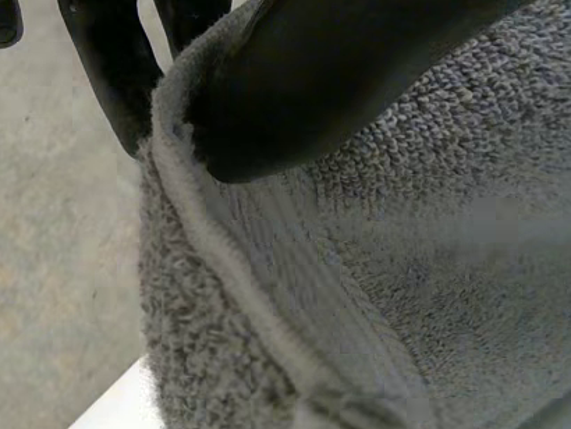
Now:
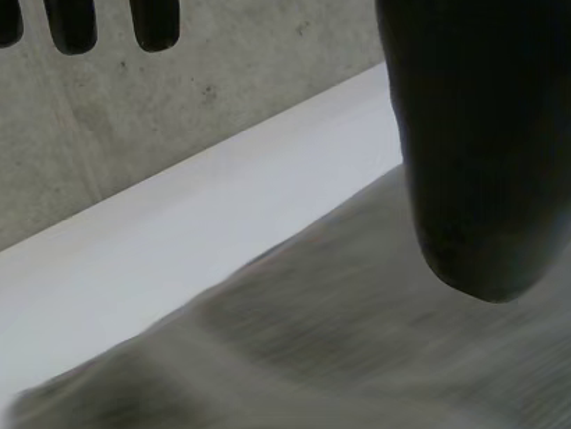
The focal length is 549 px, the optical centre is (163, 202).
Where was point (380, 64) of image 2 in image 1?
hidden
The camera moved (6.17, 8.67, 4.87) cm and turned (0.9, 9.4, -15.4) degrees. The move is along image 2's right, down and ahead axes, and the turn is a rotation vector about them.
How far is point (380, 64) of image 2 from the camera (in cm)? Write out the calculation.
Match in image 1: hidden, so can't triangulate
Depth ≈ 94.9 cm
